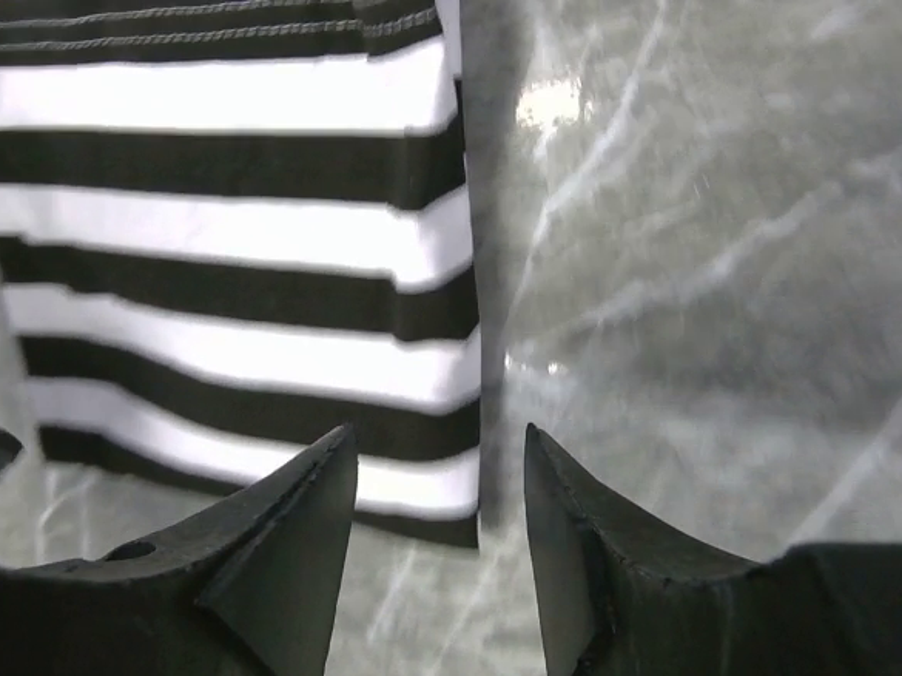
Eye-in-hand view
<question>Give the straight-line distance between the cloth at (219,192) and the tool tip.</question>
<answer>105 mm</answer>
